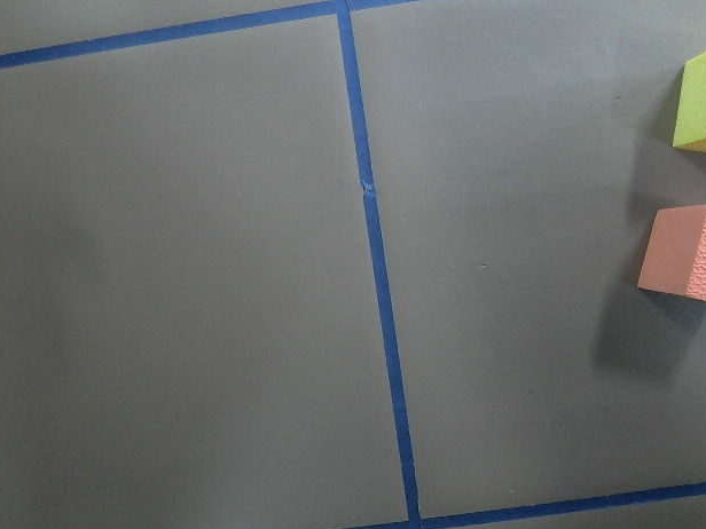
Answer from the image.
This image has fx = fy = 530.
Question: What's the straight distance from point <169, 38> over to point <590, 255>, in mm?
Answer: 351 mm

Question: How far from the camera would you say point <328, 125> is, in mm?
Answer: 395 mm

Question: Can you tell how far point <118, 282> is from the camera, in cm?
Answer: 40.6 cm

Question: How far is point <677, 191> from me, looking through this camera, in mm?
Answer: 389 mm

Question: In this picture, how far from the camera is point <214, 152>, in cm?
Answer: 39.8 cm

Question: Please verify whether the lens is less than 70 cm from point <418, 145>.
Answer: yes

